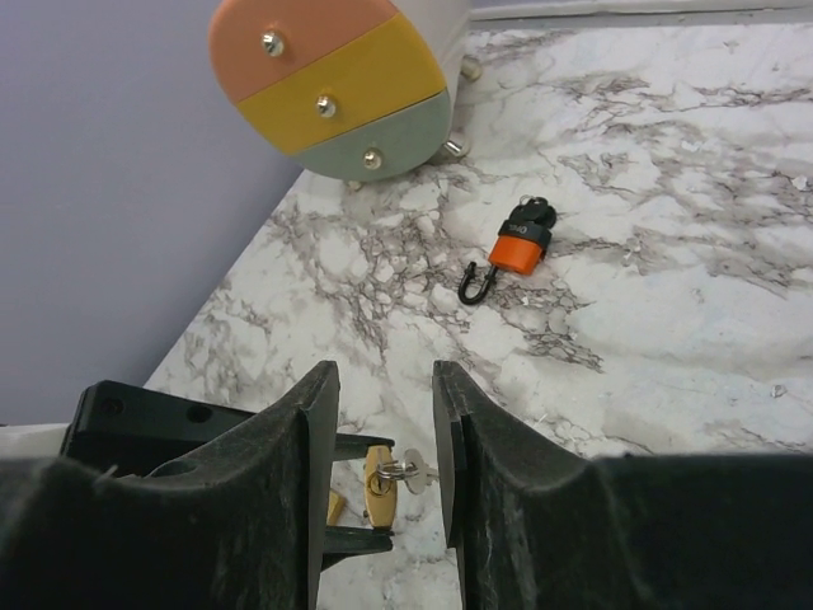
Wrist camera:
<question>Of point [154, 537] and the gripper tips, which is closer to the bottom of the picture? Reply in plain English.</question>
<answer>Point [154, 537] is nearer the bottom of the picture than the gripper tips.</answer>
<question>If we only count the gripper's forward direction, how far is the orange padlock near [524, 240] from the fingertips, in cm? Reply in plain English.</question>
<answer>Only counting the approach direction, the orange padlock near [524, 240] is forward of the fingertip plane by 23.1 cm.</answer>
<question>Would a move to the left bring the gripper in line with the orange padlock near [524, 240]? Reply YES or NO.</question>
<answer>NO</answer>
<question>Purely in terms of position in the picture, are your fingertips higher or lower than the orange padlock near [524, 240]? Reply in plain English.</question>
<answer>In the picture, the fingertips appear lower than the orange padlock near [524, 240].</answer>
